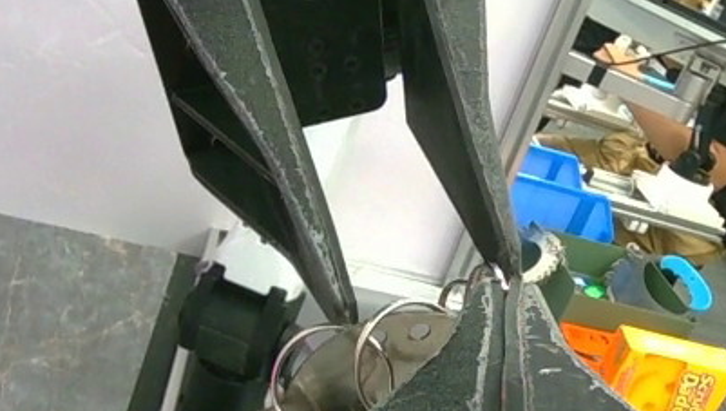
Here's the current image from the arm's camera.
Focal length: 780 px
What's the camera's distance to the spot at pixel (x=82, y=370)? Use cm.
About 70.1 cm from the camera.

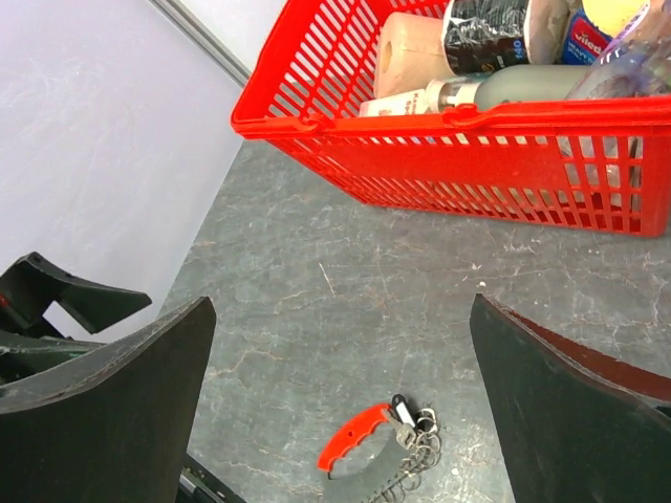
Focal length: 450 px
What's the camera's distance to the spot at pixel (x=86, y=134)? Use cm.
About 80.1 cm from the camera.

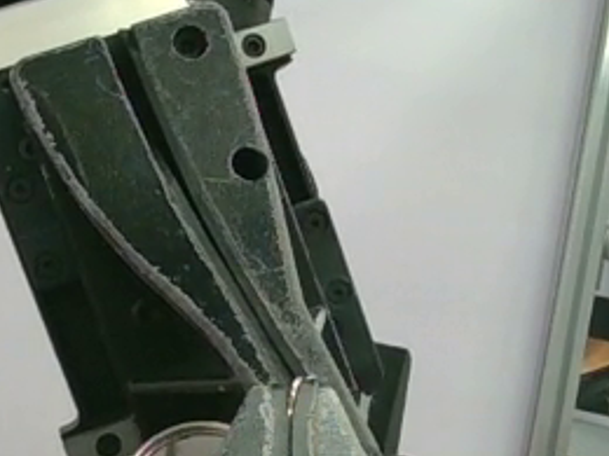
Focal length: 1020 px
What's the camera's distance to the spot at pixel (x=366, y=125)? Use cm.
About 87.1 cm from the camera.

